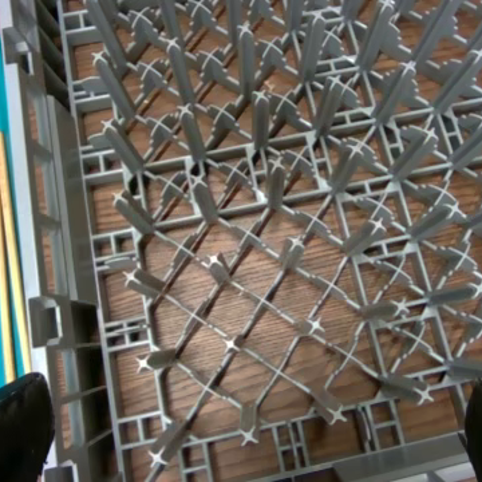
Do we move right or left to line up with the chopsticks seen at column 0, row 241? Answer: Left
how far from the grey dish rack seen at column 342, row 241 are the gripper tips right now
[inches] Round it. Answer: 11 inches
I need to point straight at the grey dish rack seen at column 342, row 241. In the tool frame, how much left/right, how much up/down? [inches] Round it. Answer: Right 3 inches, down 3 inches
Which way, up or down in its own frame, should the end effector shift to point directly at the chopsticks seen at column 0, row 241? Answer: Down
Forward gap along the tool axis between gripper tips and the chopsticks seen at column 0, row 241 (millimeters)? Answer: 253 millimeters
